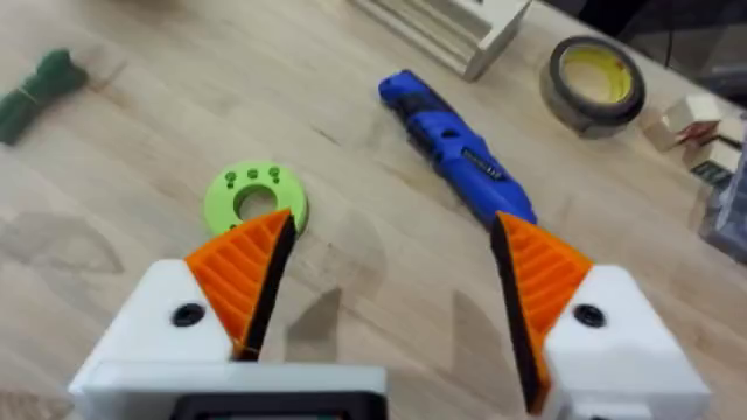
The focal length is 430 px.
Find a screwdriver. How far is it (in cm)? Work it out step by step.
Location: (451, 147)
Edges: (435, 170), (478, 135)
Span in pixels = sqrt((478 - 435)^2 + (170 - 135)^2) = 55 px
Actual span: about 5.2 cm
Depth = focal length * actual span / span in pixels = 430 * 5.2 / 55 = 40.7 cm
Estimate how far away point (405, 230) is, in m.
0.405
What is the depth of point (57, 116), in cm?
40.7
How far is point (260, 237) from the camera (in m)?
0.185
